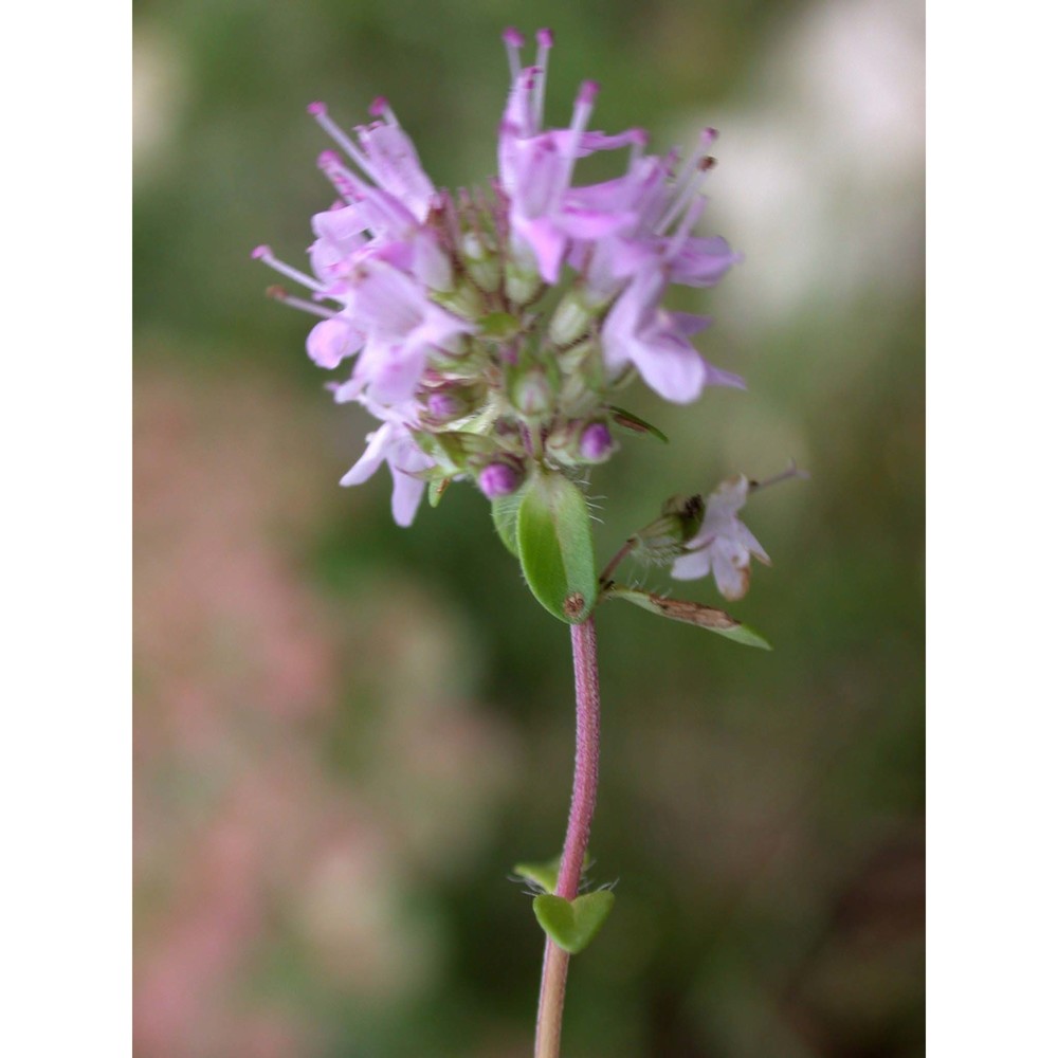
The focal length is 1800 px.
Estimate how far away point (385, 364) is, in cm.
6.5
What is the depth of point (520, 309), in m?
0.069
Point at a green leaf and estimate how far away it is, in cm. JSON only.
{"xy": [693, 616], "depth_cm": 7.2}
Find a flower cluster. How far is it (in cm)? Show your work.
Position in the image: (504, 292)
Edges: (322, 364), (703, 203)
Span in the image = √((703 − 322)² + (364 − 203)²) = 414 px
Real span ≈ 1.6 cm
Distance from the camera = focal length × real span ÷ span in the image = 1800 × 1.6 ÷ 414 = 7.0 cm
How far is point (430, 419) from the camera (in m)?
0.070
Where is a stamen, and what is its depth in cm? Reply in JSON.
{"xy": [578, 128], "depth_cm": 6.8}
